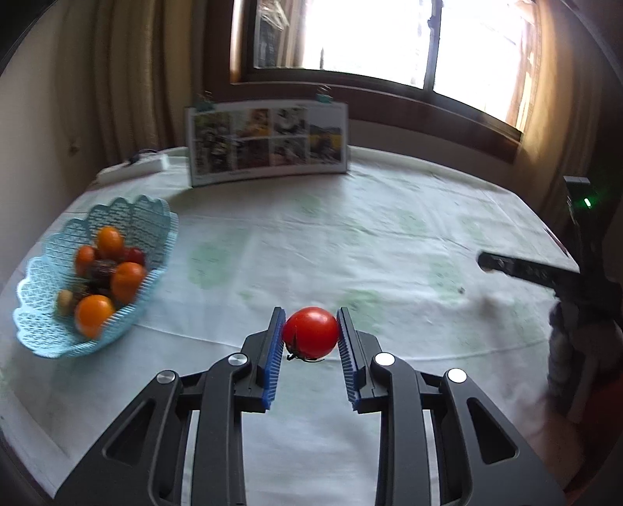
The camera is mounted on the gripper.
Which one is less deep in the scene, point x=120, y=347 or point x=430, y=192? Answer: Point x=120, y=347
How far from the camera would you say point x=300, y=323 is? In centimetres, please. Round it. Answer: Around 10cm
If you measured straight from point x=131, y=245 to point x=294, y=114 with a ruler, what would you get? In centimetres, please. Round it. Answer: Around 33cm
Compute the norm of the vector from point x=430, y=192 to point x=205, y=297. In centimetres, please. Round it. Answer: Around 43cm
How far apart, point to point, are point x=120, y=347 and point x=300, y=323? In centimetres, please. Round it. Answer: Around 17cm
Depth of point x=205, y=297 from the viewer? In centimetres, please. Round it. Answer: Around 20cm
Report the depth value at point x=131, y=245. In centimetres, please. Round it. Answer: Around 23cm
